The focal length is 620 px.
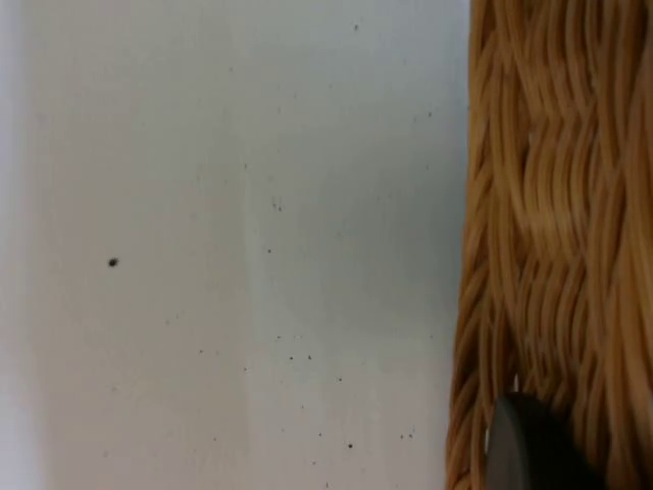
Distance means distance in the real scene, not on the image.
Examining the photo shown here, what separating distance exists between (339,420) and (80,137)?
0.116 meters

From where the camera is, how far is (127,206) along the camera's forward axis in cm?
17.5

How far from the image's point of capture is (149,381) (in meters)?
0.179

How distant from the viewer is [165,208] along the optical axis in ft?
0.592

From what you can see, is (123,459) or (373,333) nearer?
(123,459)

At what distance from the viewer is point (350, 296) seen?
20.8cm

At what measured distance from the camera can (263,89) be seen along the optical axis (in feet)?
0.641

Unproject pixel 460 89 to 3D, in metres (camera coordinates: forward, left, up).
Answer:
(0.223, -0.046, 0.059)

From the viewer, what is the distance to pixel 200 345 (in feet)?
0.610

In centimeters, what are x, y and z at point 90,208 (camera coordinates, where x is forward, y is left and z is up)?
(17.0, 6.5, 1.3)

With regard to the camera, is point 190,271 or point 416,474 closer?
point 190,271

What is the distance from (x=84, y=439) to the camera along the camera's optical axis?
0.170 metres

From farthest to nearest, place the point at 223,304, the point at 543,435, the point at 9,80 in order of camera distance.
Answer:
the point at 223,304 → the point at 9,80 → the point at 543,435

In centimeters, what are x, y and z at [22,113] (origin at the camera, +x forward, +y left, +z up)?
(16.2, 7.9, 3.7)

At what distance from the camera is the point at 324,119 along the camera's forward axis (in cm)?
20.5

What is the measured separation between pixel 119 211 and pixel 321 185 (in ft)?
0.211

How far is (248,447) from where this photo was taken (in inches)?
7.63

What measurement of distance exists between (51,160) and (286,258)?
0.073 m

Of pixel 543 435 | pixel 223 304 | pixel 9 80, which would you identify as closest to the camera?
pixel 543 435

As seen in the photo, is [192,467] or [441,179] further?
[441,179]

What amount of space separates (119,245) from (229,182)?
0.037 metres

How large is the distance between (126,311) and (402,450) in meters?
0.106

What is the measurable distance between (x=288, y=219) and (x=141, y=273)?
0.159 feet
